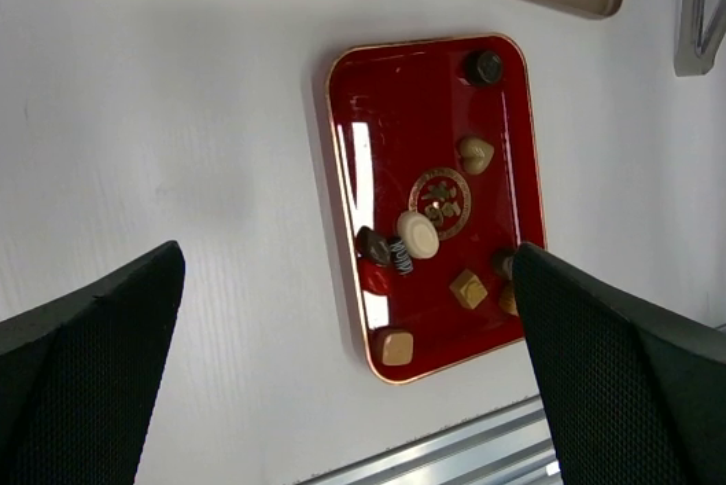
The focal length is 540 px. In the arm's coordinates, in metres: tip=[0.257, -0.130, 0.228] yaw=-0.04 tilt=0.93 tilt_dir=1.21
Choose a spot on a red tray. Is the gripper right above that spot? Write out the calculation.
Red tray: at (402, 102)
Where the gripper would land: (218, 215)
Gap right in the image ≈ 0.131 m
Gap up in the image ≈ 0.079 m
Image right, in the arm's axes = (cos(yaw), sin(yaw)) = (cos(-0.04), sin(-0.04)) = (0.999, -0.040)
Image up, in the arm's axes = (-sin(yaw), cos(yaw)) = (0.040, 0.999)
Move = gap right · image right + gap up · image up = 0.131 · (0.999, -0.040) + 0.079 · (0.040, 0.999) = (0.134, 0.074) m
Goal = tip + move = (0.257, -0.130) + (0.134, 0.074) = (0.391, -0.056) m
Distance to move = √(0.134² + 0.074²) = 0.153 m
Lined up (within 0.02 m)? 0.153 ≥ 0.02, so no
